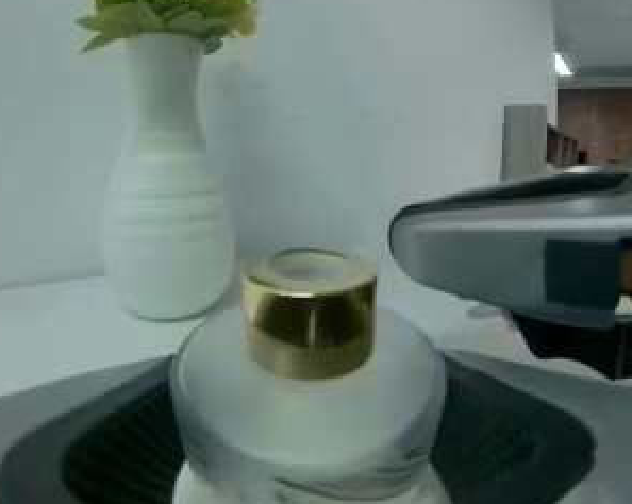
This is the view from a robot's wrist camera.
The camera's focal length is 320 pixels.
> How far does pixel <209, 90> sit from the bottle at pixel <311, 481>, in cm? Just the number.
36.6
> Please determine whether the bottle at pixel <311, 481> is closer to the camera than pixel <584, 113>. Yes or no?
yes
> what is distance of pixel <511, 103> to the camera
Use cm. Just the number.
94.9
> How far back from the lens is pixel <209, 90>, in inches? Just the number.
12.7
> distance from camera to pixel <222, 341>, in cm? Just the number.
8.9
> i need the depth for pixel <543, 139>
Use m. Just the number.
0.848
